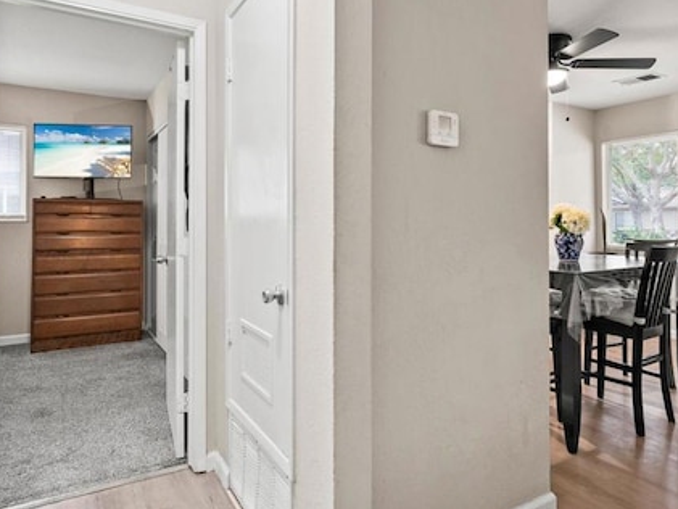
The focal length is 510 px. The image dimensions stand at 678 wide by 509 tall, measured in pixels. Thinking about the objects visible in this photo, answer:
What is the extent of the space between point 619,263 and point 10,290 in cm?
500

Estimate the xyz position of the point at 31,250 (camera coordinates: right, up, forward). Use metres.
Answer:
(-2.82, 0.05, 4.75)

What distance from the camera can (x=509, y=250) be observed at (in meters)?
1.87

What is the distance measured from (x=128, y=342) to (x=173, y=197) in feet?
8.62

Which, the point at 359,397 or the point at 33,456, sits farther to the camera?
the point at 33,456

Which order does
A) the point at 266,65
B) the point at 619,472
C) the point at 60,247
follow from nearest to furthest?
1. the point at 266,65
2. the point at 619,472
3. the point at 60,247

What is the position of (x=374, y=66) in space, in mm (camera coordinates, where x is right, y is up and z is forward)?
(109, 571, 1509)

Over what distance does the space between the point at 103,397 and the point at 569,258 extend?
3073 millimetres

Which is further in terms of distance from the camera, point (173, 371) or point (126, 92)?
point (126, 92)

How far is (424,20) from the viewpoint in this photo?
5.27 ft

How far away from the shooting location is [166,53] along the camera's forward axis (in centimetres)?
392

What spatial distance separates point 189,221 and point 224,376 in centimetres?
74

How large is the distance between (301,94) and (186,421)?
5.74 ft

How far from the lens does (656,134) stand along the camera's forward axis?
5.07 metres

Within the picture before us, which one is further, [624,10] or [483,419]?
[624,10]

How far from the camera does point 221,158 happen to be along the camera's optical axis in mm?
2332

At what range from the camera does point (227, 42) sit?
2.19 metres

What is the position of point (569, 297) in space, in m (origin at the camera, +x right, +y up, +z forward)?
(1.15, -0.21, 2.52)

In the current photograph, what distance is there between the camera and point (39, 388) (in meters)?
3.54

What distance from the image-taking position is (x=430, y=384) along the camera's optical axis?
66.2 inches

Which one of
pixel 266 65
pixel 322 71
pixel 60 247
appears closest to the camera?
pixel 322 71

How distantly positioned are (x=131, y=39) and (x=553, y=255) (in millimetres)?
3960

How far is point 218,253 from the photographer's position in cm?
240
